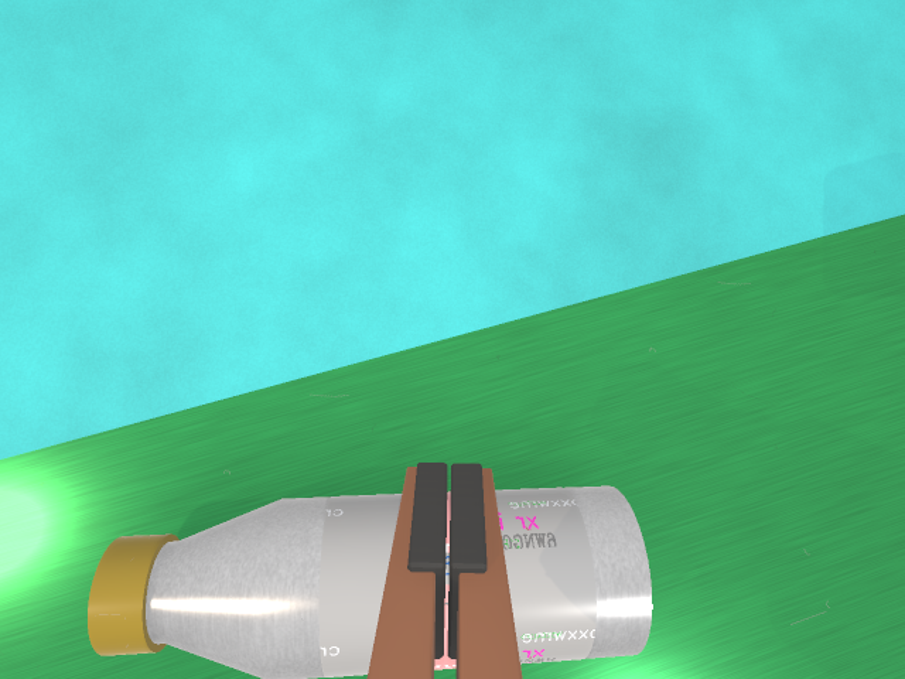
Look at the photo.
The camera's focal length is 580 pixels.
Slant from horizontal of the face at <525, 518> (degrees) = 52
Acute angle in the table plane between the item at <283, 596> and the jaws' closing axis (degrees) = 2
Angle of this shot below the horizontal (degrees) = 82
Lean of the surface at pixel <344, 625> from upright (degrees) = 81
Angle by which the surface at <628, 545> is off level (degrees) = 29
